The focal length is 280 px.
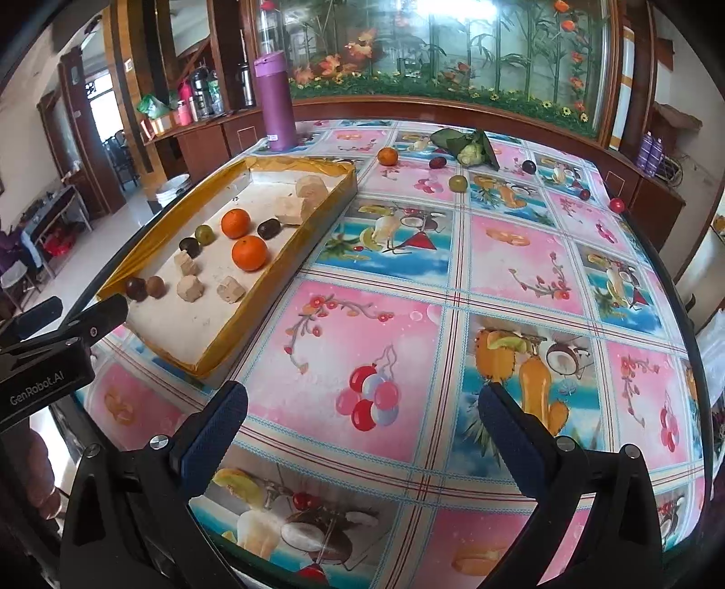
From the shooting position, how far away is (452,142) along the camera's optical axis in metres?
0.414

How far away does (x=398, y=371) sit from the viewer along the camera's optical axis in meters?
0.182

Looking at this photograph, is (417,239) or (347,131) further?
(347,131)

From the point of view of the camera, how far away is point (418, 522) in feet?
0.375

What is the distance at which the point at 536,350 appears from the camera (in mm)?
183

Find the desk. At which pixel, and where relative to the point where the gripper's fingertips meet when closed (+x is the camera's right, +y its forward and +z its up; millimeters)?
[521,254], offset (168, 125, 87)

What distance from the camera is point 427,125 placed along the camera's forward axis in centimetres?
50.6

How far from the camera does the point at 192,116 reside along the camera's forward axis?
1.237 m

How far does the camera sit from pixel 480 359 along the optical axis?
0.599ft

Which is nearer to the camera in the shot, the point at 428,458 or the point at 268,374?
the point at 428,458

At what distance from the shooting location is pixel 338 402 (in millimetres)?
169

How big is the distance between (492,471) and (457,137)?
499 mm

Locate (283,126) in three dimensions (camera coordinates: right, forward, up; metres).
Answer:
(-0.154, 0.463, 0.353)

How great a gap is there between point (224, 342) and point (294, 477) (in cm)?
9.8

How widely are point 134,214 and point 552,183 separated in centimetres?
342.4

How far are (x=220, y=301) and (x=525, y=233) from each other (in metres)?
0.333

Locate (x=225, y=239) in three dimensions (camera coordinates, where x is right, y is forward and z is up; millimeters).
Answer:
(-158, 294, 74)

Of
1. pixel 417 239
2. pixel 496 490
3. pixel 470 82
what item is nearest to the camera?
pixel 496 490
